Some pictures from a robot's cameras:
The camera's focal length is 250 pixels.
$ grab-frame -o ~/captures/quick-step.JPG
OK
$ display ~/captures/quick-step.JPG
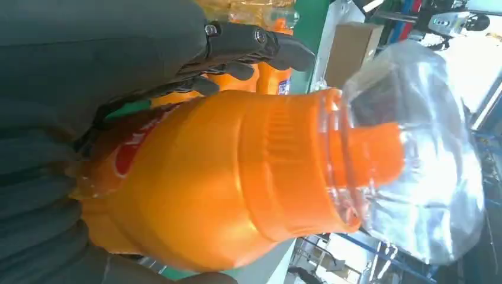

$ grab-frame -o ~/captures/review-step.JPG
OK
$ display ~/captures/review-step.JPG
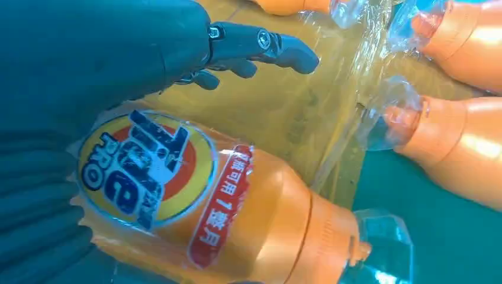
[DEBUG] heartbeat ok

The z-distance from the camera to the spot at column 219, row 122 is 20.2 centimeters.
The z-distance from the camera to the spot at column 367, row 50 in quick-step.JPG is 83.2 centimeters.
